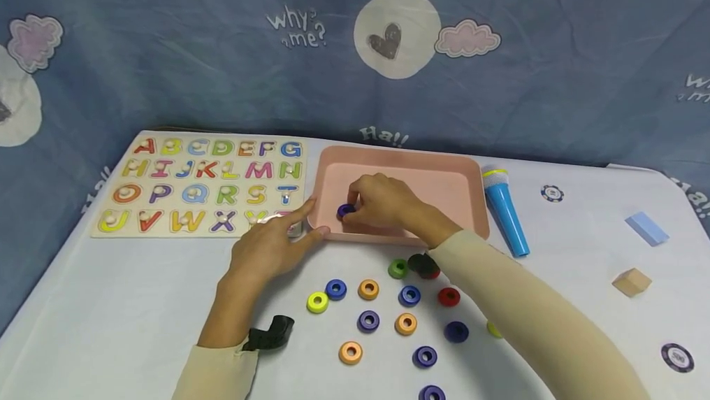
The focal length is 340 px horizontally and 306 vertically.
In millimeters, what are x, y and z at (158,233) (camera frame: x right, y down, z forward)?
(-286, 54, 505)

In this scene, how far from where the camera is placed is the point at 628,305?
461 millimetres

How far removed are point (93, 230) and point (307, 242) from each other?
316mm

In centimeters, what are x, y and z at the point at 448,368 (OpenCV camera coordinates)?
(11.8, 23.7, 41.1)

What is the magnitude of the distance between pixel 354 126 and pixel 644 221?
538 mm

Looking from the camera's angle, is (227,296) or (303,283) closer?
(227,296)

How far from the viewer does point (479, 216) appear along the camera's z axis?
1.718 feet

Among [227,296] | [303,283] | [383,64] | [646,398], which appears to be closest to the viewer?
[646,398]

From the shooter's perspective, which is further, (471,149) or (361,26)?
(471,149)

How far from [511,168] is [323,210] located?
36.0cm

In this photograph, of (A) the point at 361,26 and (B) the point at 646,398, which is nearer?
(B) the point at 646,398

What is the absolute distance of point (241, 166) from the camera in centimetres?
58.6

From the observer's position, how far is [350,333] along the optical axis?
17.03 inches

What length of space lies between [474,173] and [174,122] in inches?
21.82

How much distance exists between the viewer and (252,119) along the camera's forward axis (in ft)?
2.191

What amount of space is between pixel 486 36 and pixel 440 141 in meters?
0.216

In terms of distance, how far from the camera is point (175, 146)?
60.5cm

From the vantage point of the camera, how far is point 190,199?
542 mm

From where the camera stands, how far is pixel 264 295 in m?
0.447

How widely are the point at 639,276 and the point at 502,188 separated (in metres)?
0.234

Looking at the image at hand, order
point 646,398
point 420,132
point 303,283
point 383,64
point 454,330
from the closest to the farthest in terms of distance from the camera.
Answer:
1. point 646,398
2. point 454,330
3. point 303,283
4. point 383,64
5. point 420,132

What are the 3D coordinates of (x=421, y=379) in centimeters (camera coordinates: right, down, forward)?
(8.2, 24.6, 40.2)

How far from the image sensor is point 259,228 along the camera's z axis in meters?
0.430
